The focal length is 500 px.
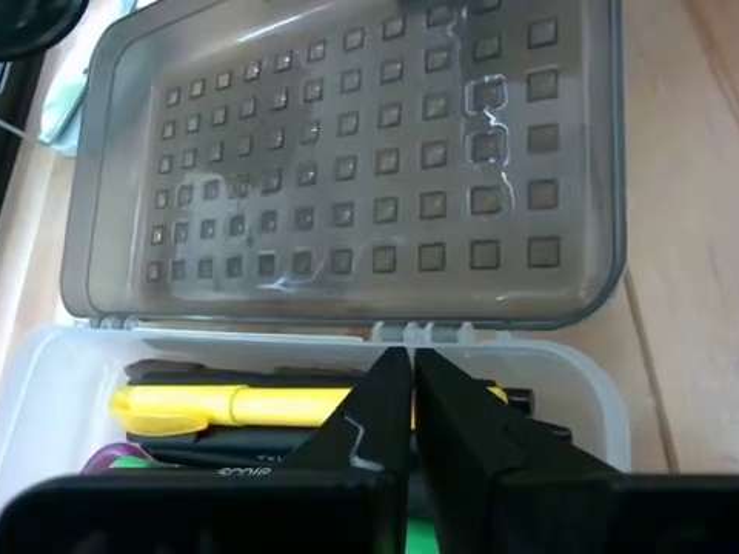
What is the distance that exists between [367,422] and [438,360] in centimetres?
3.1

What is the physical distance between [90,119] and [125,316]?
0.125 meters

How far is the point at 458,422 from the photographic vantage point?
0.236 ft

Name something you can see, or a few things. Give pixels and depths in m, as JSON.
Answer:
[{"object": "yellow marker", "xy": [237, 403], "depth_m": 0.151}]

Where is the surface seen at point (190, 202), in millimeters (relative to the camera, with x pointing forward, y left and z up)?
(225, 81, 34)

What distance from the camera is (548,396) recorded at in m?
0.138

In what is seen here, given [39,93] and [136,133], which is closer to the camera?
[136,133]

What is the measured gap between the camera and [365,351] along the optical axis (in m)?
0.162

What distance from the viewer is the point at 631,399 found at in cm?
12.5

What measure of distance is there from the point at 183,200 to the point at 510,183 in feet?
0.484

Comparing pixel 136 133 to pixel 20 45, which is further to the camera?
pixel 136 133

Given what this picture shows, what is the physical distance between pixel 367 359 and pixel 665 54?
13.1 centimetres

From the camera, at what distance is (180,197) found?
228 mm

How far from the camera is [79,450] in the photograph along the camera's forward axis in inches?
8.24

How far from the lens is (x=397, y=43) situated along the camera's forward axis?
0.611 ft

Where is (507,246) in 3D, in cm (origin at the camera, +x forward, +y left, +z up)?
(15.2, -4.2, 0.9)

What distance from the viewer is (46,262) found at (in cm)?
28.4

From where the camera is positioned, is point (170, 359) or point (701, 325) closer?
point (701, 325)
